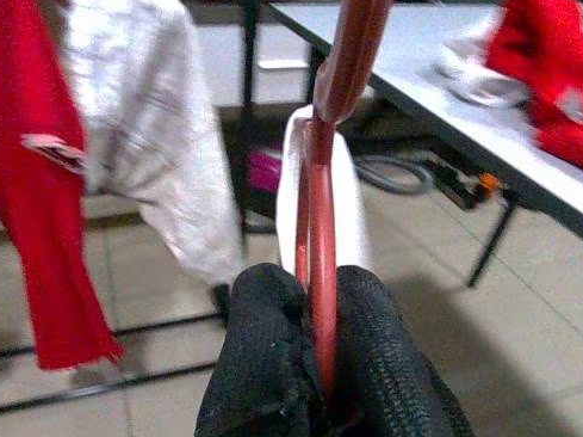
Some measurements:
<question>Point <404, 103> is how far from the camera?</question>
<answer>51.7 cm</answer>
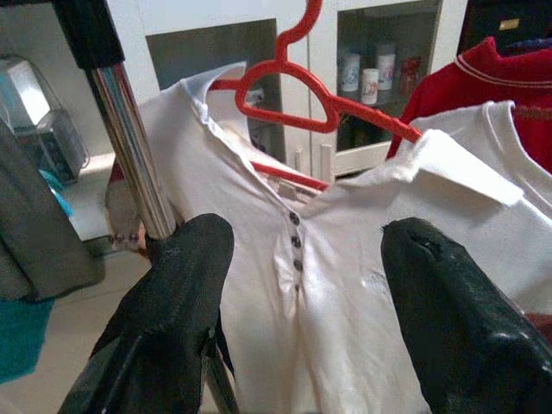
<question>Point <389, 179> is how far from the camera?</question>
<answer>18.9 cm</answer>
